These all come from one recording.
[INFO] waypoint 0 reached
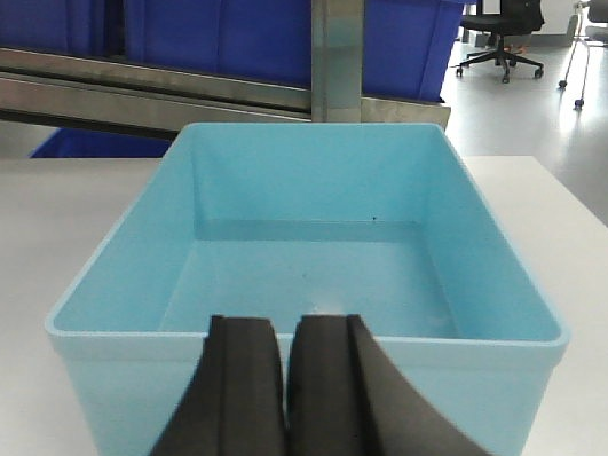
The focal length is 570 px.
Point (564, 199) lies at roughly 62.3 cm from the camera.
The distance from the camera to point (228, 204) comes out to 56.3 cm.
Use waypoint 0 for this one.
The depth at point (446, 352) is 26.1 cm.
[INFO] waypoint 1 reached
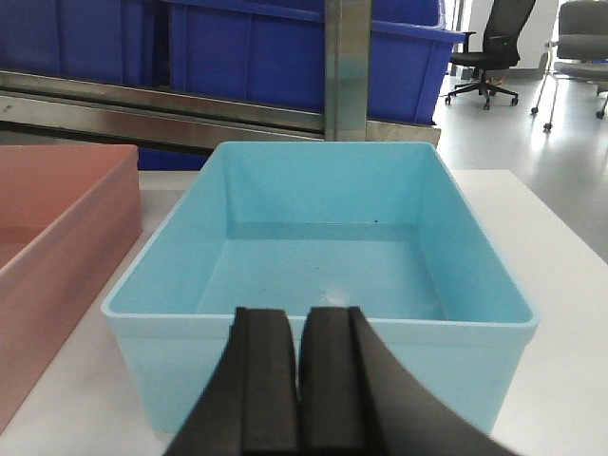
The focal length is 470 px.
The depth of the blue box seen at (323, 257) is 48.7 cm.
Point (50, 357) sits 36.9 cm from the camera.
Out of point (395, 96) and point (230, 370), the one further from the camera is point (395, 96).
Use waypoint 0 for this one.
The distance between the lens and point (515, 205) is 61.6 cm.
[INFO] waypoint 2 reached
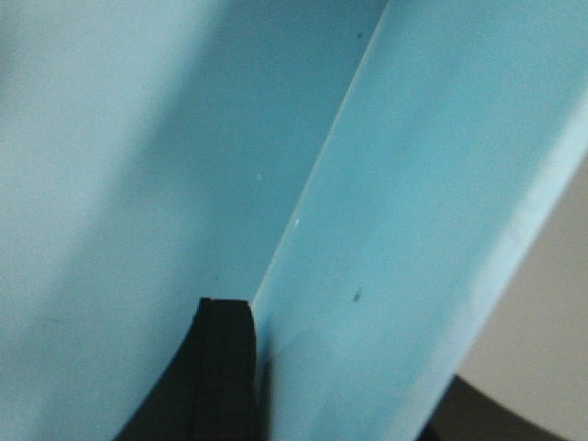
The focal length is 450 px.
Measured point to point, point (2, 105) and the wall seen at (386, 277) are 13.8 cm apart.
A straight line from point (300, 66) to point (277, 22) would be 1.8 cm long.
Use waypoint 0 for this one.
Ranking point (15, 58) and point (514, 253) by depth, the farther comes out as point (15, 58).
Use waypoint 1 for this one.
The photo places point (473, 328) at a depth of 25.3 cm.
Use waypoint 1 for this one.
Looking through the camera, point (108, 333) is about 39.9 cm away.
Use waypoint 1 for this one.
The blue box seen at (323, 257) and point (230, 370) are 40.1 cm apart.
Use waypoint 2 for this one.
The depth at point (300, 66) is 16.9 cm.
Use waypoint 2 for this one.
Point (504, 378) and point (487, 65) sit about 16.3 cm from each other.
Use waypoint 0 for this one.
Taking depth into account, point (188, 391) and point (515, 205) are 58.3 cm apart.
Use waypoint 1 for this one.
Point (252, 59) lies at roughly 73.0 cm from the camera.
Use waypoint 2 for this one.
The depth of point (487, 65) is 7.9 cm.
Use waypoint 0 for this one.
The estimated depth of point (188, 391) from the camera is 9.0 cm.
